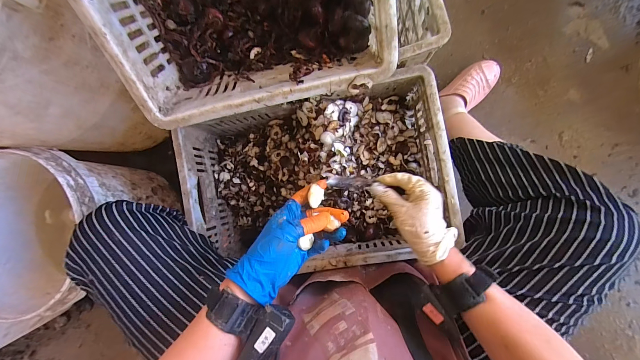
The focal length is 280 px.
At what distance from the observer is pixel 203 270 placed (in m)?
0.425

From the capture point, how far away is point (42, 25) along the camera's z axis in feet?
1.203

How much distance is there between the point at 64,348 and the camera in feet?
2.824

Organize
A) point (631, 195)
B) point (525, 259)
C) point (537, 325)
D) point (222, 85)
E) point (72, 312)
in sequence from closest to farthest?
point (537, 325)
point (525, 259)
point (222, 85)
point (631, 195)
point (72, 312)

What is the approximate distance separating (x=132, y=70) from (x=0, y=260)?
1.881ft

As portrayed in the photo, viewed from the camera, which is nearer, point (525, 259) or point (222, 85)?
point (525, 259)

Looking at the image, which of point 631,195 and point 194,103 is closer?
point 194,103

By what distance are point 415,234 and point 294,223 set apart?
6.08 inches

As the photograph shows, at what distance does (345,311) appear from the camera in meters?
0.371

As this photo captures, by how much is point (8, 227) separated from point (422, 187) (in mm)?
847

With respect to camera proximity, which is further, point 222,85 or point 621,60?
point 621,60

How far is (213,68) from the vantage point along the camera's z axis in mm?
468

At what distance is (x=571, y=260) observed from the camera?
34.3 centimetres

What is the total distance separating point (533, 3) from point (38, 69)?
3.407ft

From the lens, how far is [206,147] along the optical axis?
0.597m

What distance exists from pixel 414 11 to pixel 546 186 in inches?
14.69

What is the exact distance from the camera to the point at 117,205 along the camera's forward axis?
1.387 feet

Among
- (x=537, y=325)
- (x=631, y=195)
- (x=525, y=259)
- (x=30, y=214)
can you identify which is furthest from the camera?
(x=631, y=195)

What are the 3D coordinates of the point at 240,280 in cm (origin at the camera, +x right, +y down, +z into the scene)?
(-8.8, 11.2, 31.0)

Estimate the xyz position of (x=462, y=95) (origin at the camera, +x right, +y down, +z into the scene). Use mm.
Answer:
(327, -196, 639)

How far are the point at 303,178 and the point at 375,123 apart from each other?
18.1 centimetres

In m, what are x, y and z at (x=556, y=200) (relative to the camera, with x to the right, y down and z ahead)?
(0.326, 0.028, 0.383)

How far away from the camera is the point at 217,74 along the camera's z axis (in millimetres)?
469
